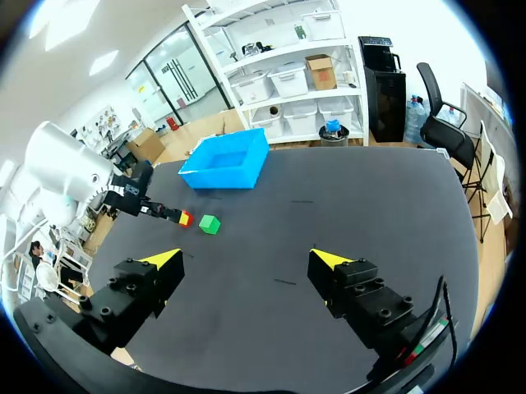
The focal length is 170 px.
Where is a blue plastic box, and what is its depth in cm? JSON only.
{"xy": [227, 162], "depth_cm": 53.9}
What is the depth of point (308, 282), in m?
0.229
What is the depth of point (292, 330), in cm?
18.5
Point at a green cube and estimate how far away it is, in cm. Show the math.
Pixel: (209, 222)
Edges: (200, 220), (219, 229)
Size in pixels = sqrt((219 - 200)^2 + (229 - 220)^2) = 21 px
Real size: about 4.5 cm
Depth = focal length * real size / size in pixels = 170 * 4.5 / 21 = 36.4 cm
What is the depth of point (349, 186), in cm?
31.4
